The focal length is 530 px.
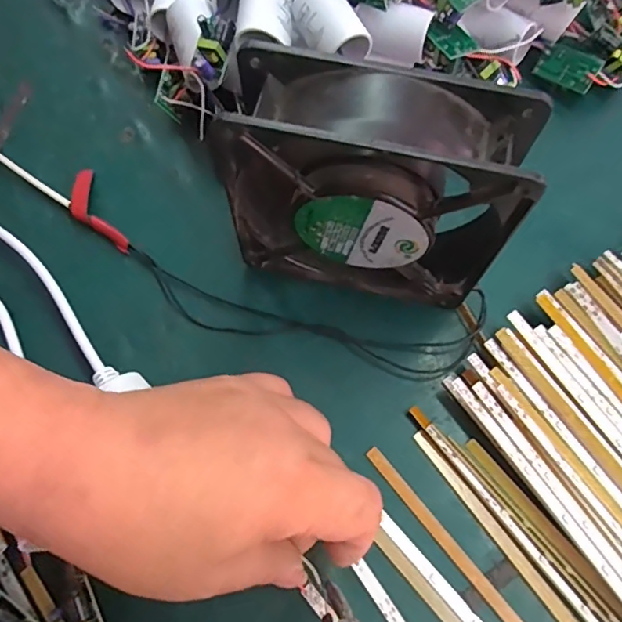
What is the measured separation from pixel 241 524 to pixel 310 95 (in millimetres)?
155

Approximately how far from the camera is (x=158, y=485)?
0.17 metres

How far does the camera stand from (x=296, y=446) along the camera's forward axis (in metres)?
0.19

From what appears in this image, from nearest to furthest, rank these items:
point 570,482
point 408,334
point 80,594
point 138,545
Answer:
1. point 138,545
2. point 80,594
3. point 570,482
4. point 408,334

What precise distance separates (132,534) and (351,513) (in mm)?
74

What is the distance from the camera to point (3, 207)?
308mm

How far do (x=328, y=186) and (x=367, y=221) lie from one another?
0.02m

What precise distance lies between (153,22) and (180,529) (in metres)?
0.30

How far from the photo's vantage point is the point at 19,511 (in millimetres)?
165

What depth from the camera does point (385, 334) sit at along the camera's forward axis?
0.934ft

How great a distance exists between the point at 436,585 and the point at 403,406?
0.08 m

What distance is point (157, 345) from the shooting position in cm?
27.8

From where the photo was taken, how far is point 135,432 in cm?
18.1

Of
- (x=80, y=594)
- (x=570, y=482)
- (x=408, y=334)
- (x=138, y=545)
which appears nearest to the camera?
(x=138, y=545)

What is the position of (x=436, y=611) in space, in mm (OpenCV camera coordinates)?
(56, 135, 237)

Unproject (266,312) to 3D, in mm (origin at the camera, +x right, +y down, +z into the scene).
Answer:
(-24, 1, 289)

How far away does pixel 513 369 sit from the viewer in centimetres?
26.7

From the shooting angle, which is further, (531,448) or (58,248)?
(58,248)

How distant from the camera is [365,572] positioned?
0.796 feet

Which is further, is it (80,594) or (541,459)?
(541,459)

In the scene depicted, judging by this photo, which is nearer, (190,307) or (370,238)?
(370,238)

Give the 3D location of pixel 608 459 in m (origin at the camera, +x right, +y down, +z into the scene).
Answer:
(0.140, 0.070, 0.250)

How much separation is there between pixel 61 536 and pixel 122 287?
15.2 cm
